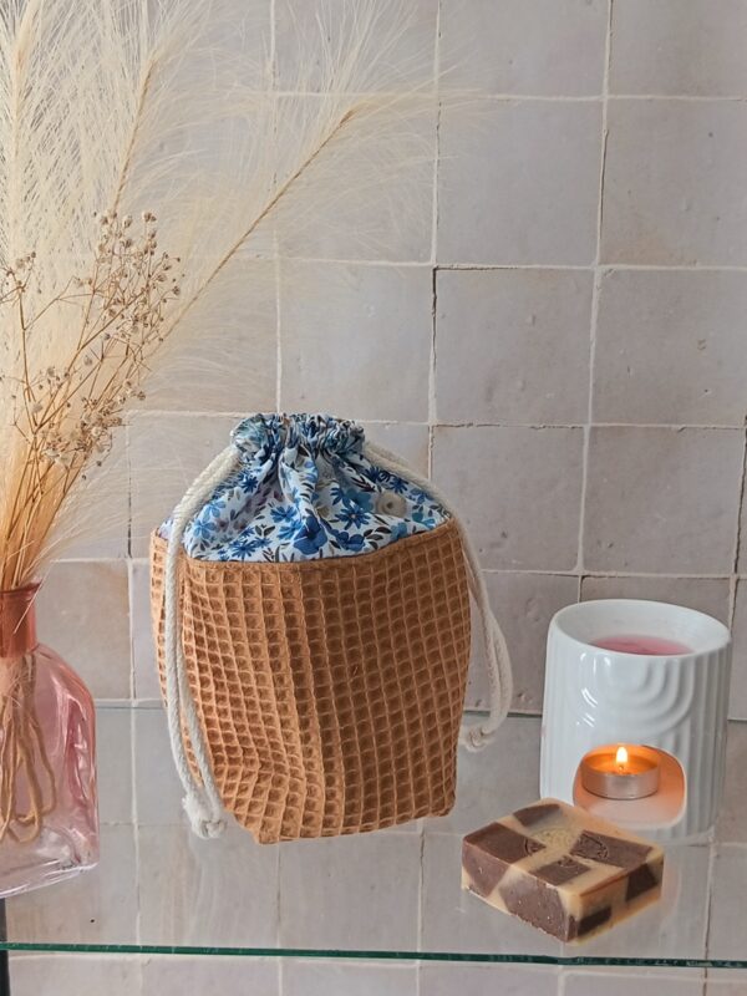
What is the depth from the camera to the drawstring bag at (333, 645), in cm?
71.3
